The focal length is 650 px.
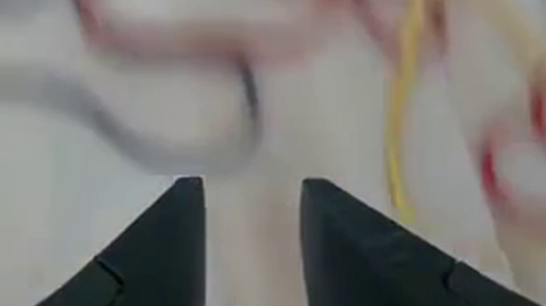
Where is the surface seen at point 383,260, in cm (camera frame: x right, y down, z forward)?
(1.2, 1.2, 7.8)

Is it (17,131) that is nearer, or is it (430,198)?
(17,131)

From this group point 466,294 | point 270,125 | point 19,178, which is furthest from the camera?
point 270,125

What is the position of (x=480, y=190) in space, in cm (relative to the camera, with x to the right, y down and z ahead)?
(6.0, 1.0, 20.3)

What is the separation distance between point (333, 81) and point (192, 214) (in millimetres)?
119

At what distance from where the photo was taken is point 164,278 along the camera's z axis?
70 millimetres

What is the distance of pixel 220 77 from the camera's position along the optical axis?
0.192 metres

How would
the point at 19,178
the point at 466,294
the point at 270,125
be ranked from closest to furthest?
the point at 466,294 < the point at 19,178 < the point at 270,125

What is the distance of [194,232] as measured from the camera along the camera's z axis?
8.3 cm

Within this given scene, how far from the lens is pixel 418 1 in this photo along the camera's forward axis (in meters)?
0.219

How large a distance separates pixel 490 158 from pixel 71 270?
0.127 metres

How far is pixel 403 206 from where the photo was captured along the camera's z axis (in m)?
0.195

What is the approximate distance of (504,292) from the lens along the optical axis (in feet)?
0.238

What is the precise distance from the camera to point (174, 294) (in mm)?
68

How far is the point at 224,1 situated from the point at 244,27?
0.011 m

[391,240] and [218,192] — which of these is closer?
[391,240]

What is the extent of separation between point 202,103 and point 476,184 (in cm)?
8.5

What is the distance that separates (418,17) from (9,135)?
133mm

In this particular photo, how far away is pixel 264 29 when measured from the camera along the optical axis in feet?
0.658

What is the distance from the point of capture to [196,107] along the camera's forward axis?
7.35 inches

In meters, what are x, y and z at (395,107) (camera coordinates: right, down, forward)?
(0.036, -0.014, 0.204)

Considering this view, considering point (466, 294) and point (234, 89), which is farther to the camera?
point (234, 89)

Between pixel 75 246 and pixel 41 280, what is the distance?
0.012m
